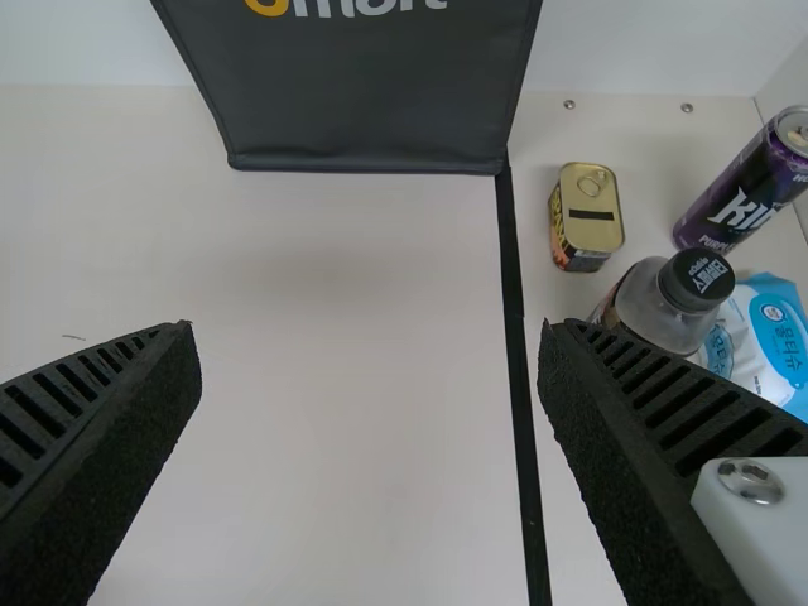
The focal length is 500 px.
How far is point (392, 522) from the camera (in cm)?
39.9
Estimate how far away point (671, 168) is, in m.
0.554
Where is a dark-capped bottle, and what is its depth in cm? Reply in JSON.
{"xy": [669, 304], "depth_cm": 31.8}
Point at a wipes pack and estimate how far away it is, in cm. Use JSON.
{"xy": [765, 341], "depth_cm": 41.4}
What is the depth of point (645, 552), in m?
0.066
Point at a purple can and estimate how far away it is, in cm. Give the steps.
Position in the image: (745, 190)
Edges: (729, 164), (779, 210)
Span in the image = √((779 − 729)² + (210 − 164)²) = 68 px
True span ≈ 5.6 cm
Depth = focal length × true span ÷ span in the image = 500 × 5.6 ÷ 68 = 41.2 cm
